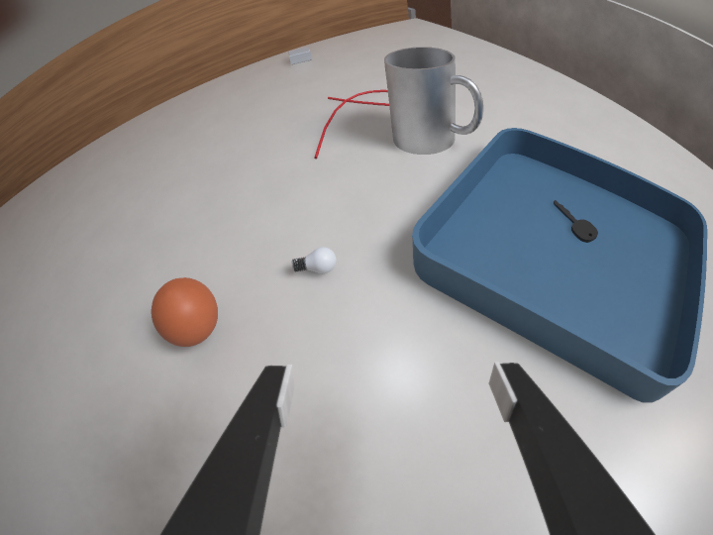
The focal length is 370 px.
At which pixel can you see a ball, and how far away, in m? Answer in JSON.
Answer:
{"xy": [184, 312], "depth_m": 0.251}

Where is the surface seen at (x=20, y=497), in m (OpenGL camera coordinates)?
(-0.331, -0.227, -0.199)

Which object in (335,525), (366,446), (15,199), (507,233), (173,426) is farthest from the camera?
(15,199)

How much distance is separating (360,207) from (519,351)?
0.203m

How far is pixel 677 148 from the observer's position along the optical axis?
363 millimetres

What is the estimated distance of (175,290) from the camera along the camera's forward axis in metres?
0.255

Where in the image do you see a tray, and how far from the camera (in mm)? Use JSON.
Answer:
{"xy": [565, 273], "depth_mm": 274}

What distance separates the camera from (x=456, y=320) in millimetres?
269

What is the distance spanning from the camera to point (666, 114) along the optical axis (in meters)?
0.450

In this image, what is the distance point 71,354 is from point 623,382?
499 millimetres

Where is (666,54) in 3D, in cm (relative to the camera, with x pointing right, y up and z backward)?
(52.7, 36.1, -38.7)

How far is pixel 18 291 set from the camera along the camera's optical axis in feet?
1.255

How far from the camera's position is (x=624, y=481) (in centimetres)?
16.9

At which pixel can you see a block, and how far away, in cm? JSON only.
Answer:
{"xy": [300, 55], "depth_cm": 66.0}

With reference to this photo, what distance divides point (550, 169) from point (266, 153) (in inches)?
13.73

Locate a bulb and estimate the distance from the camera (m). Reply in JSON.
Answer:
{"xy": [316, 261], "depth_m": 0.301}

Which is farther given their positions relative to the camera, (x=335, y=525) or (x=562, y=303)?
(x=562, y=303)

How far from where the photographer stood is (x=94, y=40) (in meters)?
0.551

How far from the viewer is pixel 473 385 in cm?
23.5

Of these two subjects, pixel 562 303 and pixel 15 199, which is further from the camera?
pixel 15 199

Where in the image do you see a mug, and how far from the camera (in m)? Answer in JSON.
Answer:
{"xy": [427, 99], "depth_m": 0.347}

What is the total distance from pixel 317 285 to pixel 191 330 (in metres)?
0.111

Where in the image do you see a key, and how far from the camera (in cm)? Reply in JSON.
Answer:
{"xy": [579, 226], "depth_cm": 29.8}
